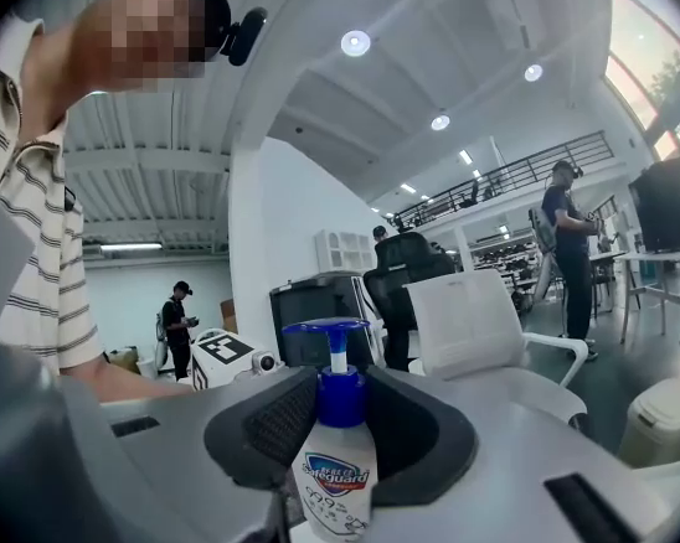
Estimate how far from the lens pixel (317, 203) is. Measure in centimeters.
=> 312.3
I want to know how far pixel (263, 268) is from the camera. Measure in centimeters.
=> 140.7
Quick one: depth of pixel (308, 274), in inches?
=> 106.1
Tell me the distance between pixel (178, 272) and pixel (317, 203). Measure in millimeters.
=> 3441
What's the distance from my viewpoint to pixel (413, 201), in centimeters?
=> 662.2
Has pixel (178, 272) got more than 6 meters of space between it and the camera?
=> Nope
